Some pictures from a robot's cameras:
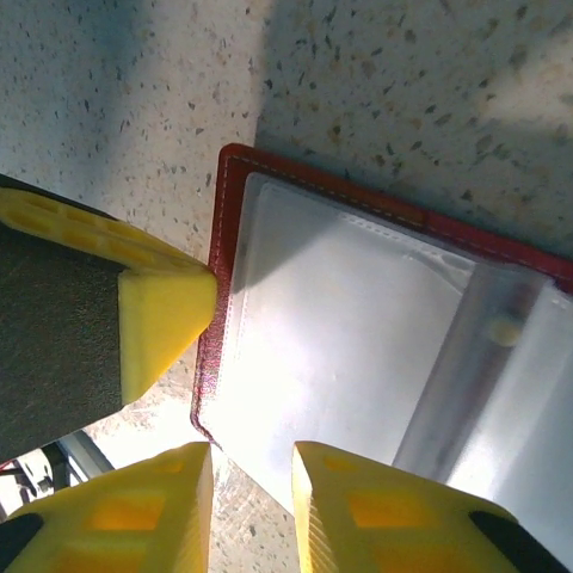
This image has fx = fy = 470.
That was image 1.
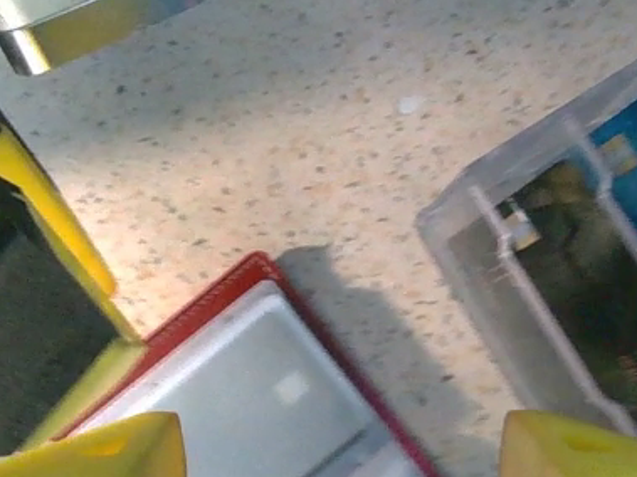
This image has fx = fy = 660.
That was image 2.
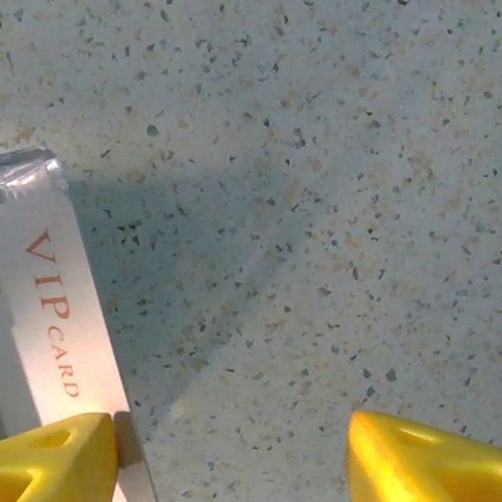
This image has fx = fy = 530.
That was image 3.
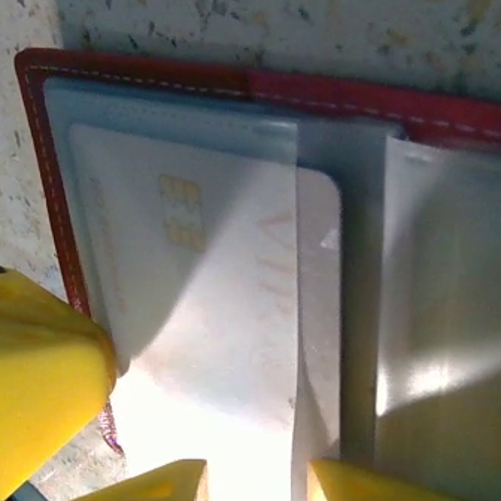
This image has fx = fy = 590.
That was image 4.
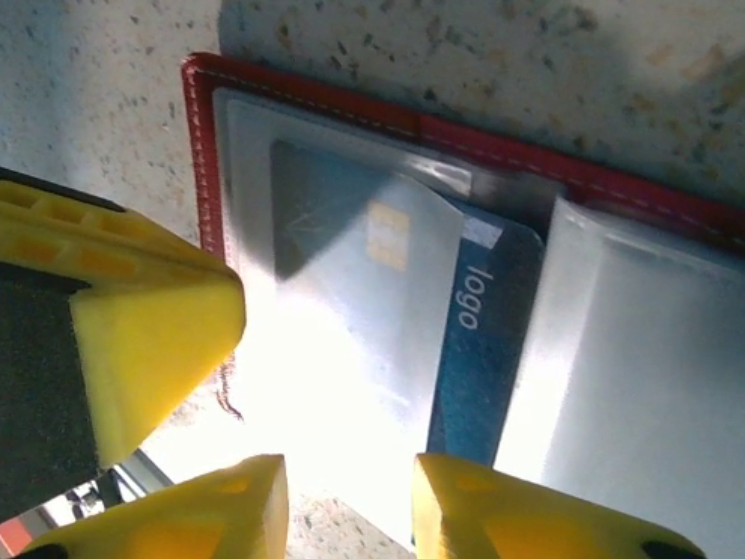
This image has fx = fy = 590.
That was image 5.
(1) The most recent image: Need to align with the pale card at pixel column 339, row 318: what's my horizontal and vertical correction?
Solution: left by 0.002 m, then up by 0.010 m
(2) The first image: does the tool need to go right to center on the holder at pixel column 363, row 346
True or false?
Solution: true
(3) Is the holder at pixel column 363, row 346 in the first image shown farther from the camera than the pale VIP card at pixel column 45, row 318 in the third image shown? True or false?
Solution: true
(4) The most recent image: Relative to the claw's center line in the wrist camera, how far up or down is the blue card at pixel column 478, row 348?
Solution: up by 0.017 m
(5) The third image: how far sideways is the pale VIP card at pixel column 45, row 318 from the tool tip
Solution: left by 0.032 m
